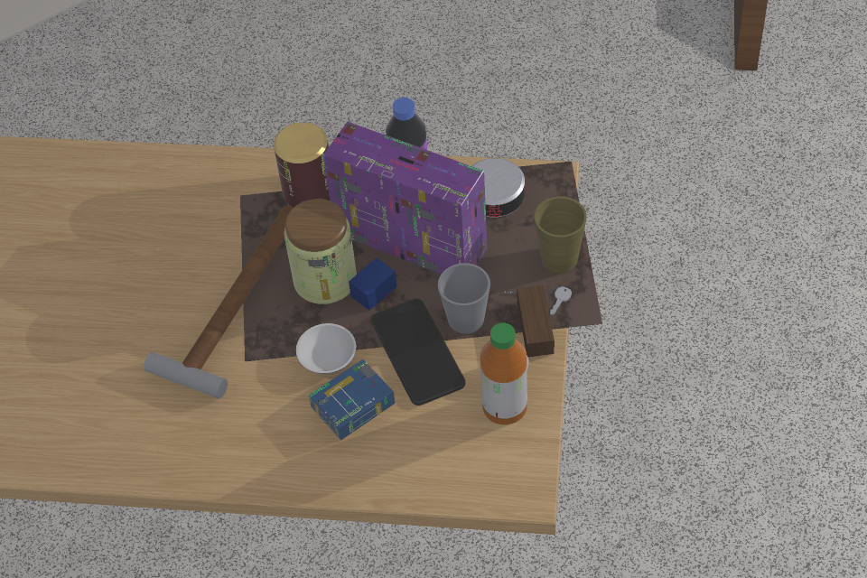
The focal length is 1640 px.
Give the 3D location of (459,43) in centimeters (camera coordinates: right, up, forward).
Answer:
(5.7, 54.5, 364.9)

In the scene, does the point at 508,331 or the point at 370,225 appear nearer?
the point at 508,331

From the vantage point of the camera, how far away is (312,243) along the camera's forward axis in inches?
82.92

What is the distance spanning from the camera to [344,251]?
7.015 feet

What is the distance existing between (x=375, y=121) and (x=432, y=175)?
142.9 cm

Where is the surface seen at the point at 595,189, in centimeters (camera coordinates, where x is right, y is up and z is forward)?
(33.4, 20.5, 338.1)

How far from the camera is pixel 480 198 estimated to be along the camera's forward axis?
2145 mm

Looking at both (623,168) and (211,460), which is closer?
(211,460)

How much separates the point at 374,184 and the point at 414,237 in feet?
0.33

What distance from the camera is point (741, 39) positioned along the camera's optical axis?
11.418ft

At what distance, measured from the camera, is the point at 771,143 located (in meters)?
3.43

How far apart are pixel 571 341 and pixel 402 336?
1.04 metres

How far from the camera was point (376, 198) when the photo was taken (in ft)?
7.10

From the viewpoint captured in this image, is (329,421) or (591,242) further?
(591,242)

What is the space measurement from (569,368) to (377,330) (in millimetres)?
1015

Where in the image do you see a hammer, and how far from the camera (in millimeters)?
[219, 321], 2169 millimeters

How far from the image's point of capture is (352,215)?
222.2 cm

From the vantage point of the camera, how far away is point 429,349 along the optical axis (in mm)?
2145

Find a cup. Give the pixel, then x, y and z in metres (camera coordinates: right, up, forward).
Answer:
(560,232), at (0.172, 0.076, 2.224)
